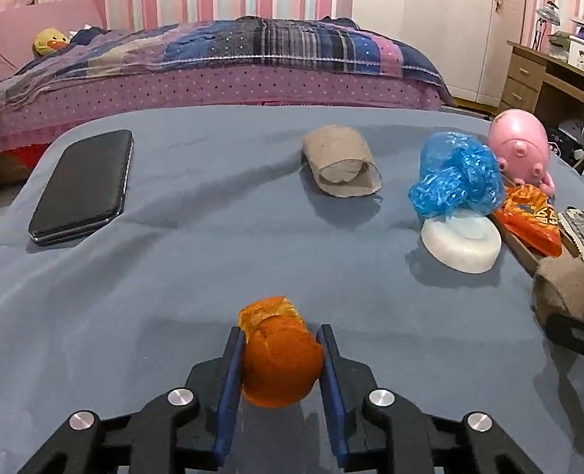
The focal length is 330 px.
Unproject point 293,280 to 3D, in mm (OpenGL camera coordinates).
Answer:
(1, -24, -180)

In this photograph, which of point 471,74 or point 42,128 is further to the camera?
point 471,74

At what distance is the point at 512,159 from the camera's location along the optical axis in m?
0.272

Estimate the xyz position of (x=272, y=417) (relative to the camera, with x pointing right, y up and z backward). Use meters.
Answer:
(-0.008, -0.075, -0.121)

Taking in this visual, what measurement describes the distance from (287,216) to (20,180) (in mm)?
1645

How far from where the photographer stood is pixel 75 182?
22.8 cm

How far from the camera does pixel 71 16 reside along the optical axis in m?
1.729

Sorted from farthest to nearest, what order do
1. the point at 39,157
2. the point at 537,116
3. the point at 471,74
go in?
the point at 471,74, the point at 537,116, the point at 39,157

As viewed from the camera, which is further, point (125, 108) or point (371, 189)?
point (125, 108)

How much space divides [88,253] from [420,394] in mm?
196

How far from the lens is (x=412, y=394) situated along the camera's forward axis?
13.0 cm

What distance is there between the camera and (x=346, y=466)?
6.0 centimetres

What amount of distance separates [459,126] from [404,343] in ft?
1.124

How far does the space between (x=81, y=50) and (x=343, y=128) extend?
80.13 inches

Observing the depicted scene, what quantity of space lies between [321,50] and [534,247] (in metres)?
1.014

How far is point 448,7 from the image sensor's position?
1.869 metres

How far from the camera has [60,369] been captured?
0.402ft

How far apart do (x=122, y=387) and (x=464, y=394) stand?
16.1 centimetres

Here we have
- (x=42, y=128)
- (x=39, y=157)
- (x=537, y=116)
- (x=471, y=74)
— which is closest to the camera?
(x=42, y=128)

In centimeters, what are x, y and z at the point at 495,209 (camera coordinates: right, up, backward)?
(15.2, 2.3, -21.1)

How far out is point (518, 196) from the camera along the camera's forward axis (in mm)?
229

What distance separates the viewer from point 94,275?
0.165 m

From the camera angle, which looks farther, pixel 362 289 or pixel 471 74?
pixel 471 74
